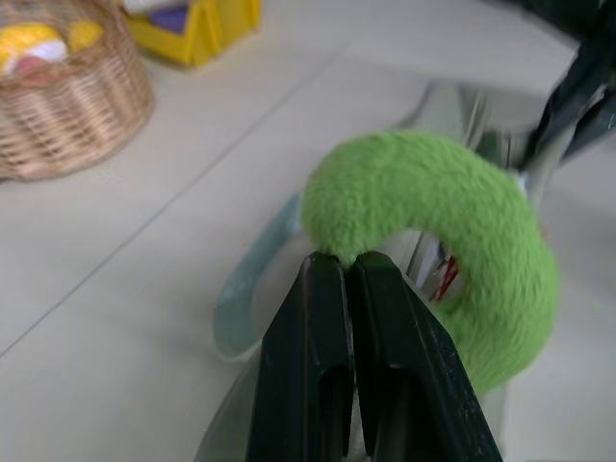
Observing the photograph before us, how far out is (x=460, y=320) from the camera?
0.092m

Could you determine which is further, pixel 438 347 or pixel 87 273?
pixel 87 273

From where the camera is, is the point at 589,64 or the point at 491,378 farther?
the point at 589,64

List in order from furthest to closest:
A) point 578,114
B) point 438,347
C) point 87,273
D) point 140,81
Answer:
point 140,81 → point 87,273 → point 578,114 → point 438,347

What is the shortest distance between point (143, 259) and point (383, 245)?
0.256 m

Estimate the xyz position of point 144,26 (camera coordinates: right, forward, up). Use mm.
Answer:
(-195, 450, 246)

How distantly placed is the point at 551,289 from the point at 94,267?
1.018 feet

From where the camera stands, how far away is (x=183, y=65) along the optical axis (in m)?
0.474

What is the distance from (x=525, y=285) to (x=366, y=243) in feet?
0.123

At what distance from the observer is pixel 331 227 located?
0.088 metres

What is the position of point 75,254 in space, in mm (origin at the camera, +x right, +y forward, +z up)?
(-189, 307, -18)

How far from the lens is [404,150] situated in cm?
8.9

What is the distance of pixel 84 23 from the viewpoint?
390 mm

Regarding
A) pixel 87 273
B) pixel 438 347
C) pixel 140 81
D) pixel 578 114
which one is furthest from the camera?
pixel 140 81

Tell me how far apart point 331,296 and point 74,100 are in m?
0.344

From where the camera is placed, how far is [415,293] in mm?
75

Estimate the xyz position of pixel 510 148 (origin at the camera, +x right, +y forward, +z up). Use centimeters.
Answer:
(9.8, 18.4, 4.1)

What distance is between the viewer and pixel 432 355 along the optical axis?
62mm

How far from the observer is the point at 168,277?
11.59 inches

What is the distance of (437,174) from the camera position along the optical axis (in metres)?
0.087

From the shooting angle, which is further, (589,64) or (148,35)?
(148,35)

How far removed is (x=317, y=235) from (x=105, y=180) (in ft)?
1.093

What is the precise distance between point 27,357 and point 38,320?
0.028 m
